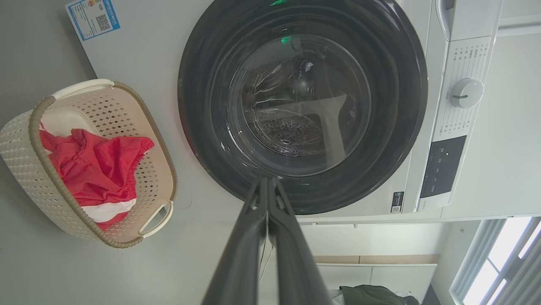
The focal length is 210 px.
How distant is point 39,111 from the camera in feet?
0.804

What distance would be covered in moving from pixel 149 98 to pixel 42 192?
0.246m

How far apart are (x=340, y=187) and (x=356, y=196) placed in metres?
0.035

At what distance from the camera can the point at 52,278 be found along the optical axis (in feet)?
1.125

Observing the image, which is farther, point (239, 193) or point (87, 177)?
point (239, 193)

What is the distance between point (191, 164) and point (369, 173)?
0.403 m

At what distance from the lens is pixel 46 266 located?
337 mm

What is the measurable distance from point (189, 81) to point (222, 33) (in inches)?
4.05

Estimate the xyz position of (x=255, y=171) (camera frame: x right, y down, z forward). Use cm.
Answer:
(-3.5, 5.1, 46.4)

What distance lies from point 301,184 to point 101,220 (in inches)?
14.59

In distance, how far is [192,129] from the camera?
0.420 metres

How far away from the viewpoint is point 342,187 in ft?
1.355

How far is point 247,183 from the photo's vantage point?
0.452 metres

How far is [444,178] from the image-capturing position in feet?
1.349

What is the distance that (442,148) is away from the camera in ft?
1.269

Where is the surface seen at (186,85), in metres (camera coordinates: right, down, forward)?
(-0.156, -0.115, 0.382)

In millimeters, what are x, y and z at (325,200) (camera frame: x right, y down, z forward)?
(109, 105, 423)

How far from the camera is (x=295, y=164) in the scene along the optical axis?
46.9 cm

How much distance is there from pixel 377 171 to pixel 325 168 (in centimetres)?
9.7
